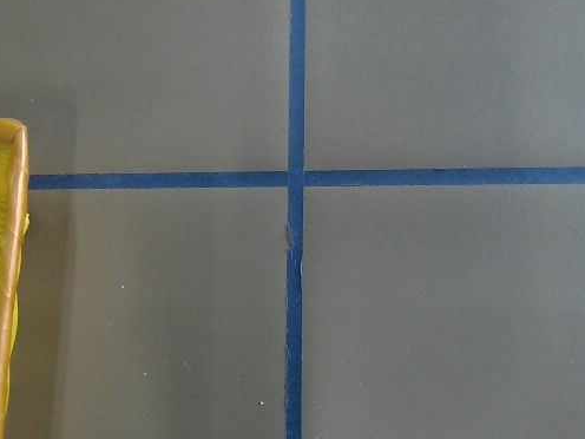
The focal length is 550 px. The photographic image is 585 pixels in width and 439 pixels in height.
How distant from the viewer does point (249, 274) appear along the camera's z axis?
34.9 centimetres

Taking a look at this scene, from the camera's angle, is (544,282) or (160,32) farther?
(160,32)

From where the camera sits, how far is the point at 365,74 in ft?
1.16

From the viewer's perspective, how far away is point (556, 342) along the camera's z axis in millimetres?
326

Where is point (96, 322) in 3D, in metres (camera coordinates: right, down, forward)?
(-0.128, 0.067, 0.355)

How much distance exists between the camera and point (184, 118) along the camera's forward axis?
1.190 ft

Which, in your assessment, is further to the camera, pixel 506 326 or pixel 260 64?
pixel 260 64

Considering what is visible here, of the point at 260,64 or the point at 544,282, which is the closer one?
the point at 544,282

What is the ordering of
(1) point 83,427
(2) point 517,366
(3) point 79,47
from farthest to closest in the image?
1. (3) point 79,47
2. (1) point 83,427
3. (2) point 517,366

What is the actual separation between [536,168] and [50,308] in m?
0.32

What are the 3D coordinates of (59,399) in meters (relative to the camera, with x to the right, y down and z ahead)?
(-0.151, 0.117, 0.353)

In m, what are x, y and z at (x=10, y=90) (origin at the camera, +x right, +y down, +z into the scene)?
(-0.194, -0.089, 0.378)

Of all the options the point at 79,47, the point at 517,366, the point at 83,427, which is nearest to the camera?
the point at 517,366

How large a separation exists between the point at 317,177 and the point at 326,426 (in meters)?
0.16

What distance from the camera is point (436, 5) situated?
0.35m

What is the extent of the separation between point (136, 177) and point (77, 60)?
9.2 centimetres

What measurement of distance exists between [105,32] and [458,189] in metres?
0.26

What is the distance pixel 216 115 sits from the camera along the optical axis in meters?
0.36

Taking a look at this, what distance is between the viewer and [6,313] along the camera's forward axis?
297 mm

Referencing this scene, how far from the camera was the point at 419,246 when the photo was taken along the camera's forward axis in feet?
1.11

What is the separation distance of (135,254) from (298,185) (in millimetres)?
116

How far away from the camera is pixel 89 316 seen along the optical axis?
0.36 m

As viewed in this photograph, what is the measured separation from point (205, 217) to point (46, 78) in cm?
14.8
